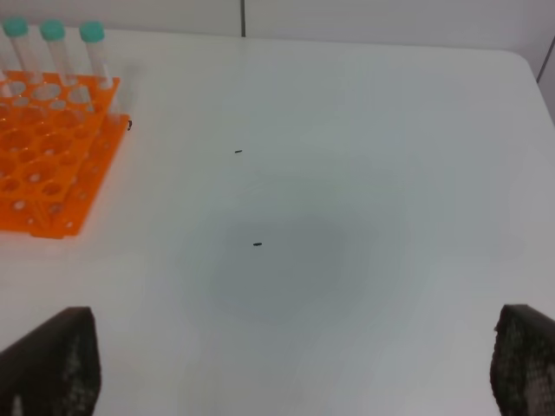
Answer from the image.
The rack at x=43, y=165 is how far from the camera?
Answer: 46 cm.
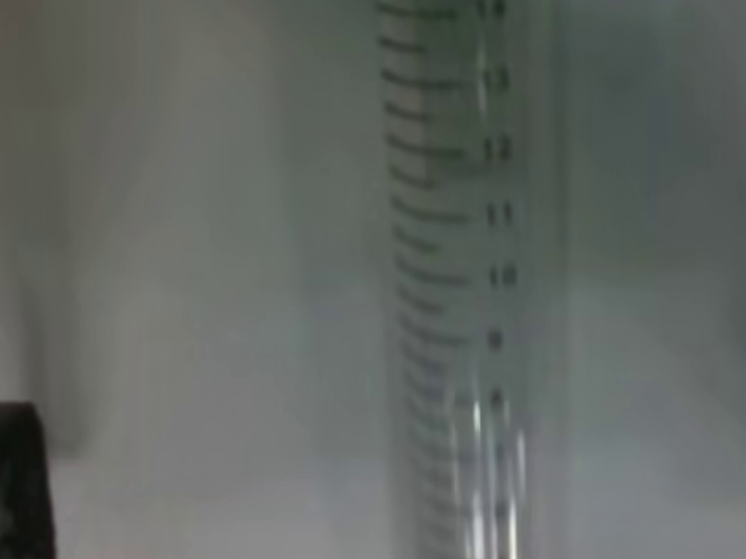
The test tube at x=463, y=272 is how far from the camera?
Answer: 13 cm.
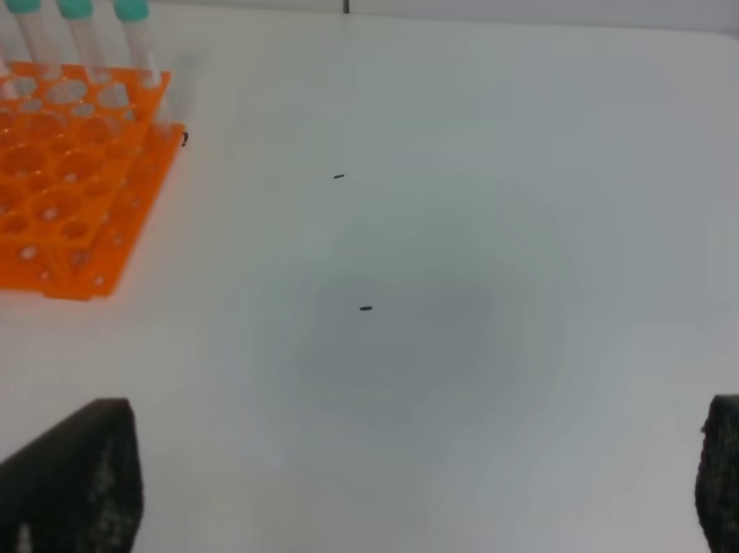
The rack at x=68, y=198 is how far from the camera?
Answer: 45 cm.
